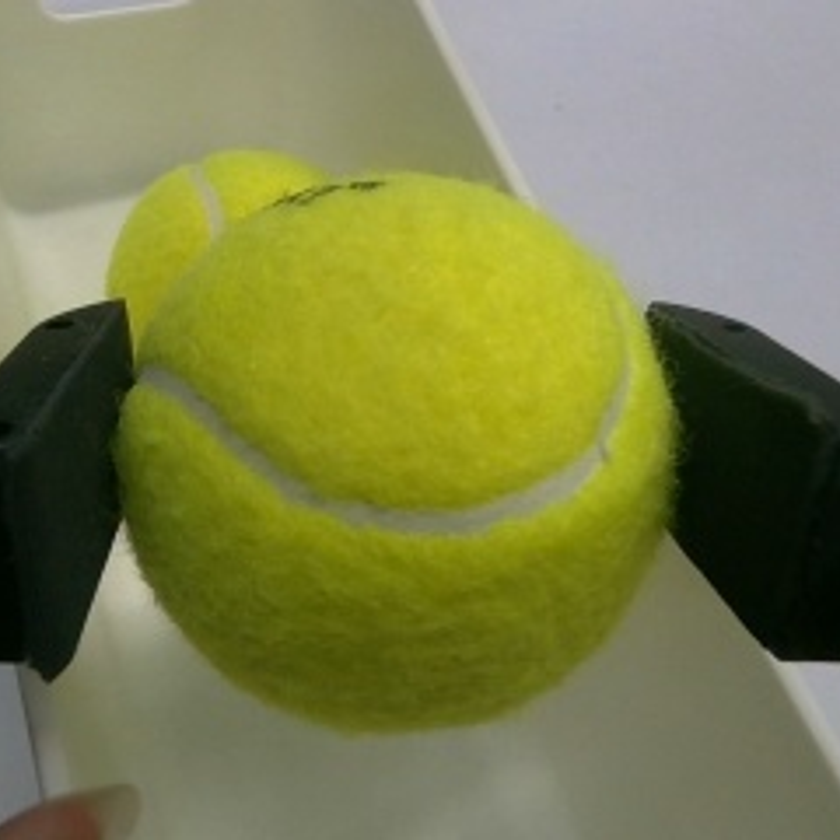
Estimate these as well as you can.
<question>need width of the tennis ball at pixel (400, 421)</question>
<answer>Approximately 5.3 cm</answer>
